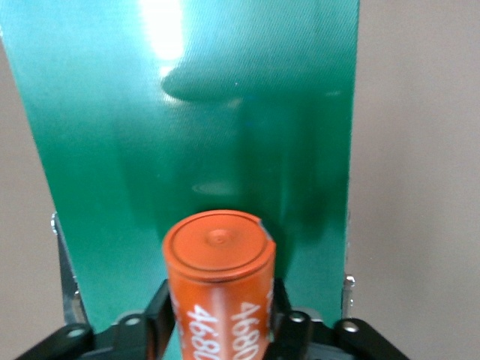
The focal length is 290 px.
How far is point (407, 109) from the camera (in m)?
0.198
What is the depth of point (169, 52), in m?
0.122
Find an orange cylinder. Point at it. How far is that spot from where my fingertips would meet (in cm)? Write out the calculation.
Where the fingertips would meet: at (224, 293), depth ≈ 16.4 cm
Orange cylinder: at (219, 289), depth ≈ 10.1 cm
Forward = object depth - fingertip depth = 10.1 - 16.4 = -6.3 cm
Right of the fingertips ≈ 0.2 cm
Down from the fingertips ≈ -2.6 cm
Straight-line distance = √(forward² + right² + down²) = √((-6.3)² + 0.2² + (-2.6)²) = 6.8 cm
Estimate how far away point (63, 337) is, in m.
0.103
